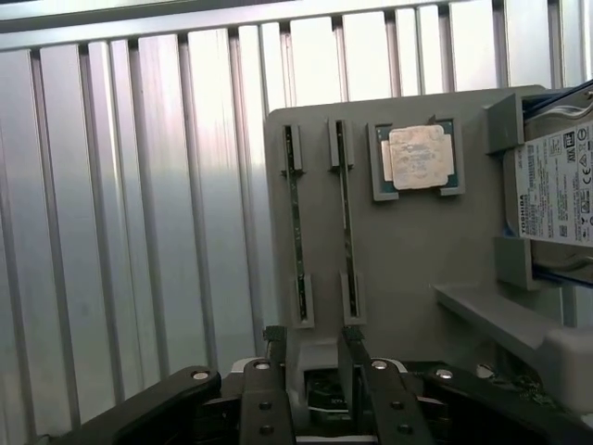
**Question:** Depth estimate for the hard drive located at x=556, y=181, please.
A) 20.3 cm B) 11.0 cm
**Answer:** A)

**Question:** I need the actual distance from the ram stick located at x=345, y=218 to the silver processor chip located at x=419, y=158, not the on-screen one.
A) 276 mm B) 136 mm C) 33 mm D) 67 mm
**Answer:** D)

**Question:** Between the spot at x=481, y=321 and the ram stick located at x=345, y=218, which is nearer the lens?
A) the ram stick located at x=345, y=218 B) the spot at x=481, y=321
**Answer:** B)

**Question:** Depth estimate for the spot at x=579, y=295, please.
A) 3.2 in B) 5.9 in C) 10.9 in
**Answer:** C)

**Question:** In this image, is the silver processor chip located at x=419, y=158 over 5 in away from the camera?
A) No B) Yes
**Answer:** B)

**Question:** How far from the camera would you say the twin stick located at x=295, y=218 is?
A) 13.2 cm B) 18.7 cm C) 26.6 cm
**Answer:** C)

